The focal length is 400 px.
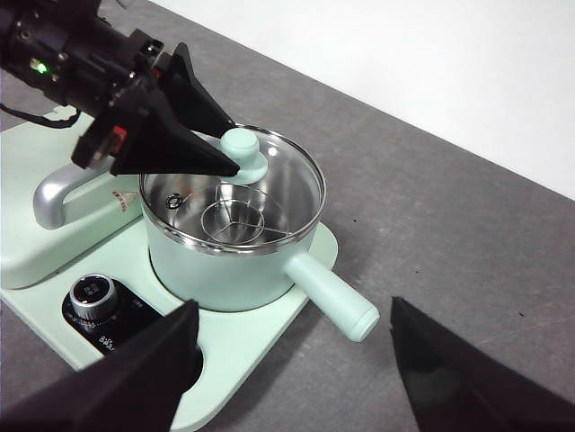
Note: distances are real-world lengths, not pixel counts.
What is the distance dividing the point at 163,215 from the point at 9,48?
15.1 centimetres

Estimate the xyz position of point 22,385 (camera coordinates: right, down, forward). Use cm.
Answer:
(-22.7, 14.3, 33.8)

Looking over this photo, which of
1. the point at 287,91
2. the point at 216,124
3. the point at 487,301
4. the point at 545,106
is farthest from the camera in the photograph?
the point at 287,91

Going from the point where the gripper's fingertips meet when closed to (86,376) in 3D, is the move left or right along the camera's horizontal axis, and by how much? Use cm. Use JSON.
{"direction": "left", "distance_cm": 4.2}

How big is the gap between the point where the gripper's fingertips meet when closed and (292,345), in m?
0.297

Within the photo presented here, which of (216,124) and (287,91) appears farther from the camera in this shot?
(287,91)

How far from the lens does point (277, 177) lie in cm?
39.0

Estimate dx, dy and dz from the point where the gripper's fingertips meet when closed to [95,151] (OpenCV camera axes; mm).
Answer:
(-124, -68, 128)

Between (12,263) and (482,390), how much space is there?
0.357m

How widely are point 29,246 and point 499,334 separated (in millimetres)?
471

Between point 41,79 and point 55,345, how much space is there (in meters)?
0.197

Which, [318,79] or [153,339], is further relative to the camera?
[318,79]

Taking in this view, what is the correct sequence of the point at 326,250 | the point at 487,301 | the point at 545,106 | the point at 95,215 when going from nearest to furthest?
the point at 95,215 → the point at 326,250 → the point at 487,301 → the point at 545,106

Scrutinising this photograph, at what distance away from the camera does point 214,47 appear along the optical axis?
2.686 feet

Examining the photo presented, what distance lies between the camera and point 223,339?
33.7 cm

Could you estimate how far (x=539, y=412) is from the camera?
0.220 feet

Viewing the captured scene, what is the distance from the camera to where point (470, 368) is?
81 mm

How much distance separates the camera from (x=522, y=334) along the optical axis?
45.6 cm

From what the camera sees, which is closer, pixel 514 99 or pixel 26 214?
pixel 26 214

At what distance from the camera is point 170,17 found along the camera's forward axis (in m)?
0.881

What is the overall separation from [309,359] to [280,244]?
0.150m

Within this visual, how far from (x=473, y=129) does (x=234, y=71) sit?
44.0 cm

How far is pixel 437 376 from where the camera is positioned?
90 millimetres

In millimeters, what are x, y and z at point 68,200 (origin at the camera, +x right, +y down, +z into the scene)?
(-197, -13, 356)

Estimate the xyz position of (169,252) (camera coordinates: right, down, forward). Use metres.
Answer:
(-0.098, 0.030, 0.317)

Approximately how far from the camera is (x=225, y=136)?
0.316 m

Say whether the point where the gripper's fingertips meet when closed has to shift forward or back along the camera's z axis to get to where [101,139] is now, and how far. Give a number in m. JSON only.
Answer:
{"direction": "forward", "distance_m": 0.127}
